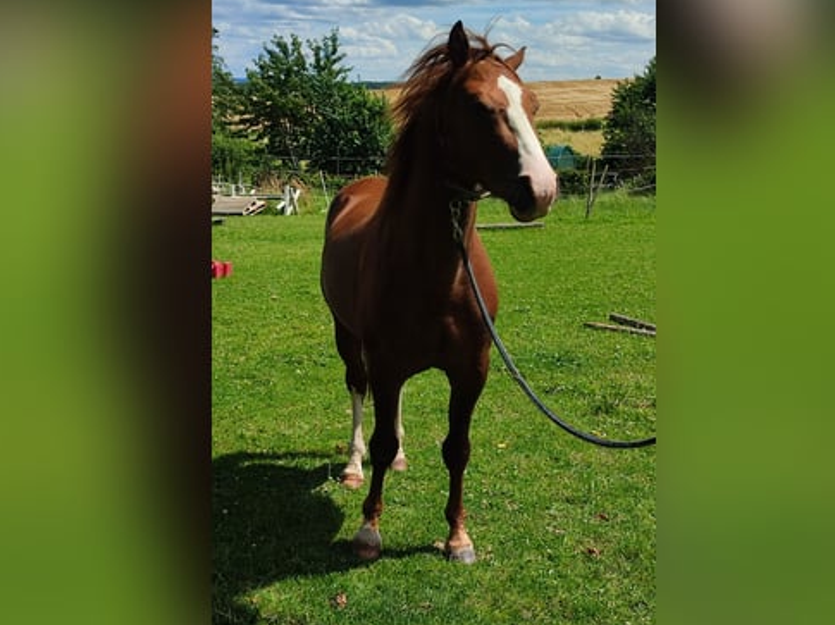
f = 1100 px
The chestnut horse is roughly 2 feet across.
